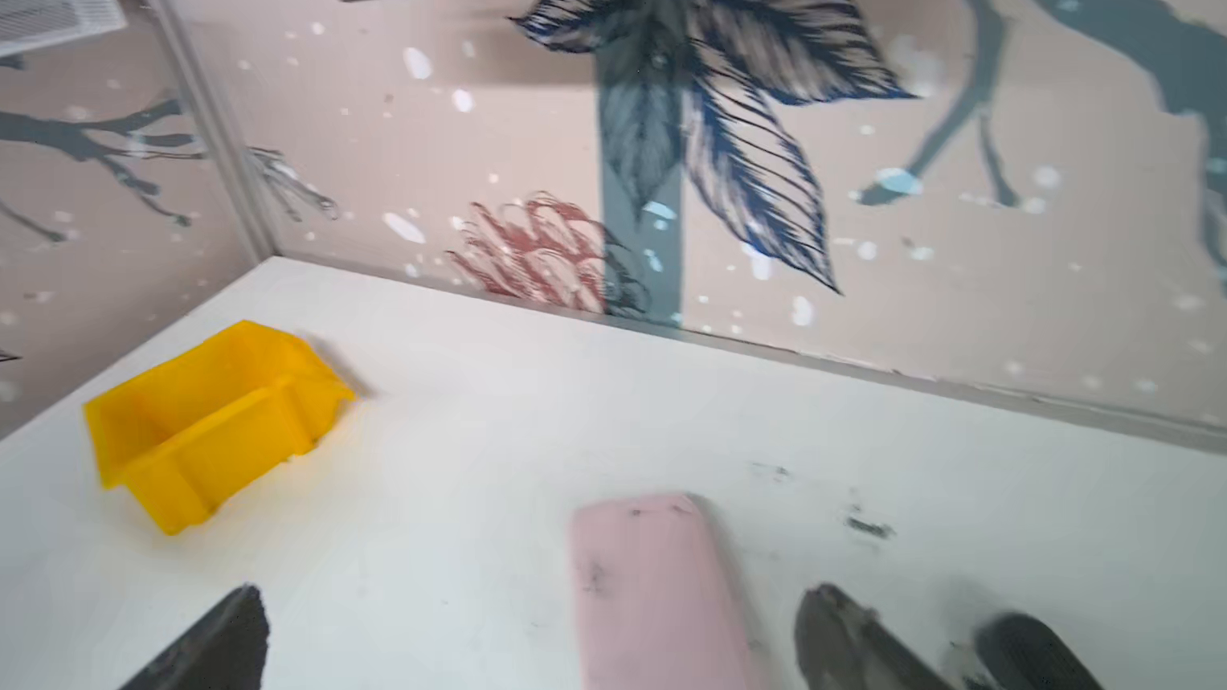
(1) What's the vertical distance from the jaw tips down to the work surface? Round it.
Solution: approximately 26 cm
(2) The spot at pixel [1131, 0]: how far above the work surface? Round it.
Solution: approximately 26 cm
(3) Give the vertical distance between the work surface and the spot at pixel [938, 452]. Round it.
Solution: approximately 0 cm
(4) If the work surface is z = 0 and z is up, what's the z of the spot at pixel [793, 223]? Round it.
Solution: approximately 10 cm
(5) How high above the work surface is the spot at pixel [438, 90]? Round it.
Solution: approximately 21 cm
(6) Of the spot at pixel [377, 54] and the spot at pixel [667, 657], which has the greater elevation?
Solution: the spot at pixel [377, 54]
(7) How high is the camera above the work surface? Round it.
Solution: approximately 35 cm
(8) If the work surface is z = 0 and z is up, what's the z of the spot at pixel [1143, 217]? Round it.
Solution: approximately 13 cm
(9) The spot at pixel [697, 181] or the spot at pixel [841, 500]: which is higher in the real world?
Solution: the spot at pixel [697, 181]
